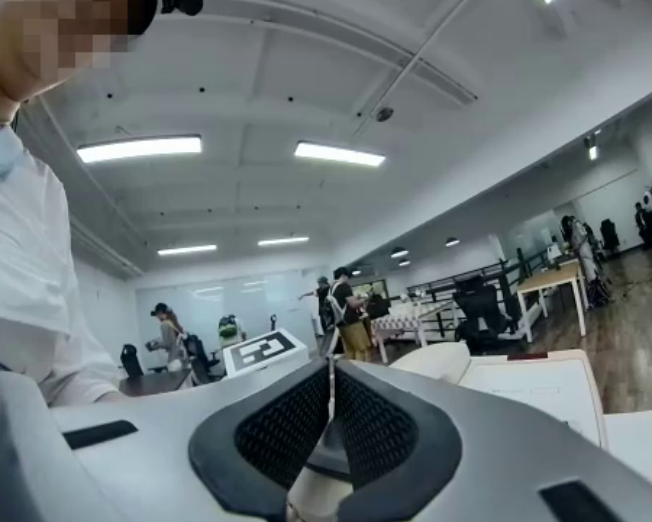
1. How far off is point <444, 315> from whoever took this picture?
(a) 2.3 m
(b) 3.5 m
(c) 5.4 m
(b)
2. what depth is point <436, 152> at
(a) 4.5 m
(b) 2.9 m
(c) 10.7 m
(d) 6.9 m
(b)
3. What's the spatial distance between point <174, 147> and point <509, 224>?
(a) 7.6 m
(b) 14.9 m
(a)
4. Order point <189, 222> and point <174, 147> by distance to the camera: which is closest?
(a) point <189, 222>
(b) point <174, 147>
(b)
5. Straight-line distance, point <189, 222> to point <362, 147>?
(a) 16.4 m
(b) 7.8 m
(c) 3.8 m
(c)
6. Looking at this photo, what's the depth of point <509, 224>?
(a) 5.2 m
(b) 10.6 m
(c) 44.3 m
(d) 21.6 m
(a)
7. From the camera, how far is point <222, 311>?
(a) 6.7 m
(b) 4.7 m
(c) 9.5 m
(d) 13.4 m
(b)
